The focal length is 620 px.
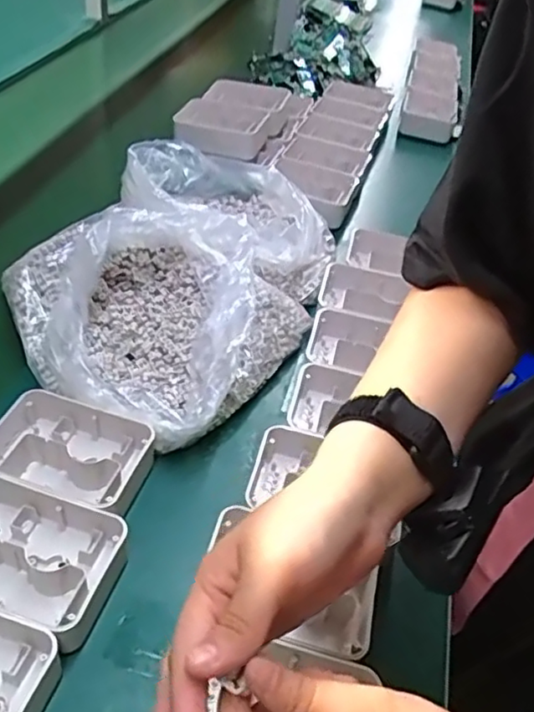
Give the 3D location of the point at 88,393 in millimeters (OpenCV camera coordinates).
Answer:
(-157, 34, 532)

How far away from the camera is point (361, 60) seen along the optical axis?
1.33 m

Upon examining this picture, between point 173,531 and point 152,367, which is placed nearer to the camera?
point 173,531

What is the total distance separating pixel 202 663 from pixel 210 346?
15.00 inches

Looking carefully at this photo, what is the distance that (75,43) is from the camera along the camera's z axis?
4.357ft

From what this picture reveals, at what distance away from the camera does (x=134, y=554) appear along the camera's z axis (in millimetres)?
475

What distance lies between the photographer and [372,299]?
0.73 metres

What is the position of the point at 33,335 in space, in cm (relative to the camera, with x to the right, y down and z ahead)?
(-23.5, -1.9, 61.5)

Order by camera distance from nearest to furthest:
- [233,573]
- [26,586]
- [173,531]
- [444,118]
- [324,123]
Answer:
[233,573] < [26,586] < [173,531] < [324,123] < [444,118]

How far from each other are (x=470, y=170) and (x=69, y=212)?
0.80m

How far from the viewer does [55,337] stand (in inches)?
22.54

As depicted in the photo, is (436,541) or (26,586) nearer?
(436,541)

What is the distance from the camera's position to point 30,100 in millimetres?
1169

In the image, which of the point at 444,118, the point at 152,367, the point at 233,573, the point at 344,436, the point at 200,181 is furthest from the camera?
the point at 444,118

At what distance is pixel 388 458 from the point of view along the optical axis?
0.28m

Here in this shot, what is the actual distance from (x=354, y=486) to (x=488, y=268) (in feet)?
0.48

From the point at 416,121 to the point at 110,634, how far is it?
41.88 inches

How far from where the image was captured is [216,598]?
0.24 metres

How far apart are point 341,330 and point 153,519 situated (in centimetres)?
30.6

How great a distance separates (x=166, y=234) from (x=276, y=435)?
0.835ft

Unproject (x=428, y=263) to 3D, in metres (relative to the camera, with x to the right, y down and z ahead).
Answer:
(0.091, -0.051, 0.365)

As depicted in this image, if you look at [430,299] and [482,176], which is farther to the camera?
[430,299]

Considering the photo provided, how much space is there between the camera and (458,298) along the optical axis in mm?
355
